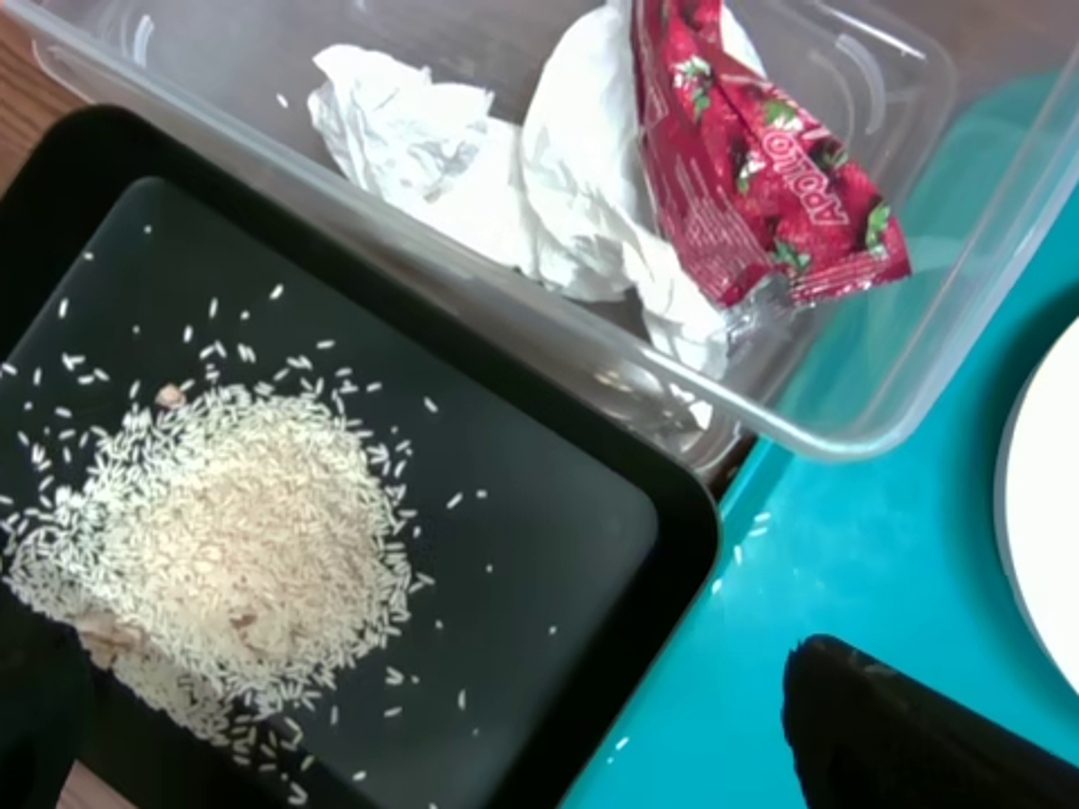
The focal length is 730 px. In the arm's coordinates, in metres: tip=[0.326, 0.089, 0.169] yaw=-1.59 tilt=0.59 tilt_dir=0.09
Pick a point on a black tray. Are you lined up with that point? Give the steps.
Black tray: at (565, 540)
Going straight down, the gripper lands at: (472, 557)
Error right in the picture ≈ 0.034 m
Error up in the picture ≈ 0.007 m
Picture right, in the arm's axes = (cos(yaw), sin(yaw)) = (cos(-1.59), sin(-1.59)) = (-0.019, -1.000)
Picture up, in the arm's axes = (-sin(yaw), cos(yaw)) = (1.000, -0.019)
Move = error right × picture right + error up × picture up = 0.034 × (-0.019, -1.000) + 0.007 × (1.000, -0.019) = (0.006, -0.034) m
New position = tip + move = (0.326, 0.089) + (0.006, -0.034) = (0.332, 0.055) m
Length of the move = √(0.006² + (-0.034)²) = 0.035 m
Lined up (within 0.02 m)? 0.035 ≥ 0.02, so no
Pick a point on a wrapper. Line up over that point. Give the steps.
Wrapper: at (740, 167)
Going straight down, the gripper lands at: (472, 557)
Error right in the picture ≈ 0.080 m
Error up in the picture ≈ 0.118 m
Picture right, in the arm's axes = (cos(yaw), sin(yaw)) = (cos(-1.59), sin(-1.59)) = (-0.019, -1.000)
Picture up, in the arm's axes = (-sin(yaw), cos(yaw)) = (1.000, -0.019)
Move = error right × picture right + error up × picture up = 0.080 × (-0.019, -1.000) + 0.118 × (1.000, -0.019) = (0.116, -0.082) m
New position = tip + move = (0.326, 0.089) + (0.116, -0.082) = (0.442, 0.007) m
Length of the move = √(0.116² + (-0.082)²) = 0.142 m
Lined up already (within 0.02 m)? 0.142 ≥ 0.02, so no
